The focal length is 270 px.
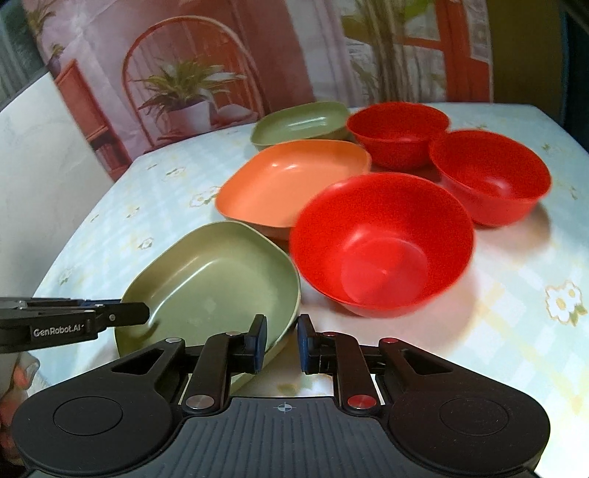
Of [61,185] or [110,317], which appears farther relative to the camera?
[61,185]

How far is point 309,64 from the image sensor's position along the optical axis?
46.7 cm

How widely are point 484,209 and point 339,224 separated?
0.116m

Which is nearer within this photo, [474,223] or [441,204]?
[441,204]

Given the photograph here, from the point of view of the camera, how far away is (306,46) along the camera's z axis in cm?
43.6

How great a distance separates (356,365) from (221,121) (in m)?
0.693

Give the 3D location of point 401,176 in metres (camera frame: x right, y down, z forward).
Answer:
(0.087, -0.059, 0.182)

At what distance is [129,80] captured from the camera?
1.855 feet

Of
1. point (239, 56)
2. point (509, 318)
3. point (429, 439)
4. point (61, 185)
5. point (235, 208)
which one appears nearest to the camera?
point (429, 439)

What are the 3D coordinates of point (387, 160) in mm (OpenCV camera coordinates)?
(105, -97, 249)

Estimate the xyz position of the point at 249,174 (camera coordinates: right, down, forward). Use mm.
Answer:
(-38, -96, 309)

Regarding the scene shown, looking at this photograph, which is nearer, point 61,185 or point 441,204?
point 441,204

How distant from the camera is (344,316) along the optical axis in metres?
0.184

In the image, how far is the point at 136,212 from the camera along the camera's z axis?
1.314 ft

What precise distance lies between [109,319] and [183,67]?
636 millimetres

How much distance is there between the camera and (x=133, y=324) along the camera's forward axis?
0.178 meters

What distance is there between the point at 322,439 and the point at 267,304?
137mm

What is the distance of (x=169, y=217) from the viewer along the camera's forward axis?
1.148 ft

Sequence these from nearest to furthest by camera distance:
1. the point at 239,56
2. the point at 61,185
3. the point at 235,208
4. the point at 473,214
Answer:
the point at 473,214
the point at 235,208
the point at 239,56
the point at 61,185

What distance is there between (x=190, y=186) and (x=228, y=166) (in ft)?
0.210

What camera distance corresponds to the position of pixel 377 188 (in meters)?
0.195

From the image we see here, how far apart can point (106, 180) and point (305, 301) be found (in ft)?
3.955

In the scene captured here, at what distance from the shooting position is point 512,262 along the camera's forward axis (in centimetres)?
16.1
